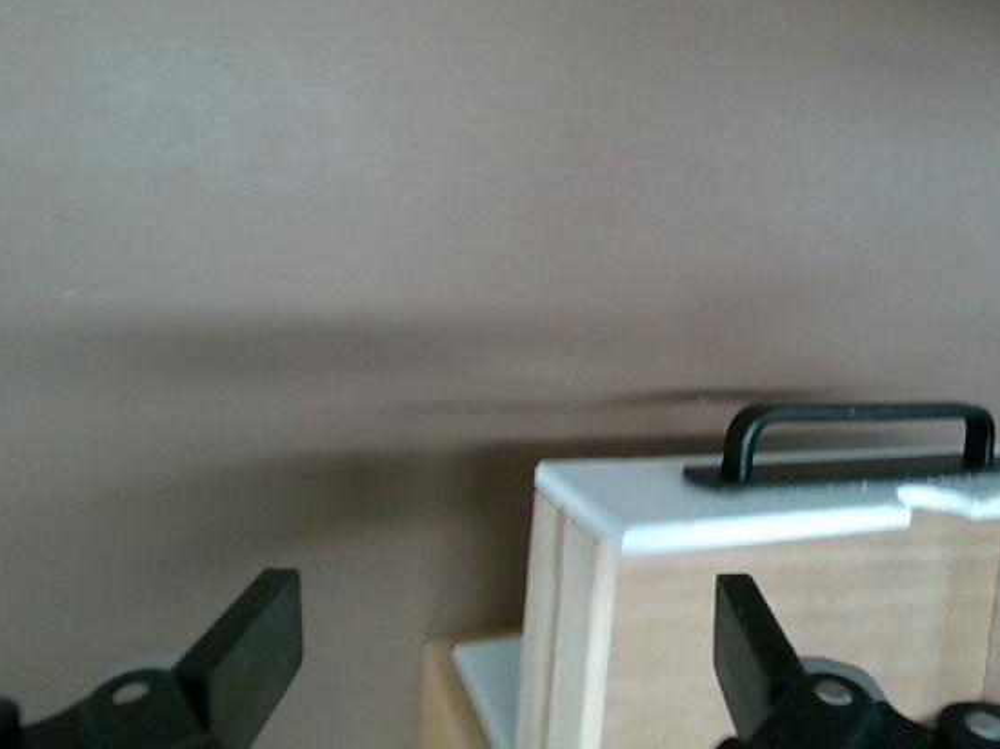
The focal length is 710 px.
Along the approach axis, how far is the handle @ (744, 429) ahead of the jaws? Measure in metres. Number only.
0.146
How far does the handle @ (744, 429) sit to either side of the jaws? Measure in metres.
0.093 to the right
